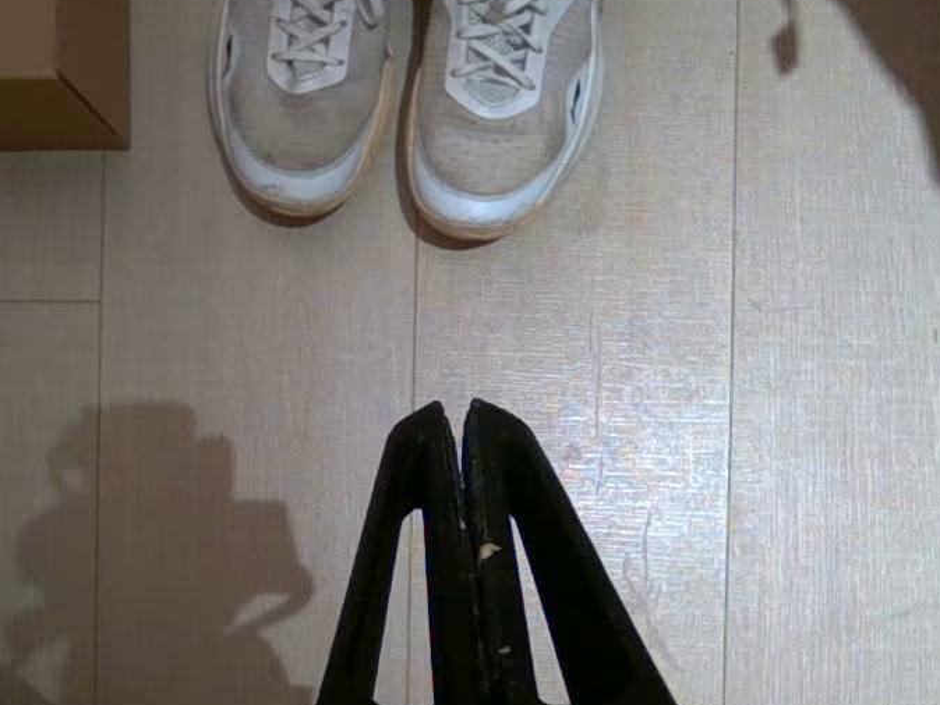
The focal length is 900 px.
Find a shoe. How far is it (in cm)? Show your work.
Position in the image: (301, 56)
Edges: (210, 82), (391, 88)
Size in the image = √((391 − 210)² + (88 − 82)²) = 181 px
True size ≈ 11.0 cm
Distance = focal length × true size / size in the image = 900 × 11.0 / 181 = 54.7 cm
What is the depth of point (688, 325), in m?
0.577
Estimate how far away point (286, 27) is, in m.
0.525
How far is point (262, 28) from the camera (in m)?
0.532
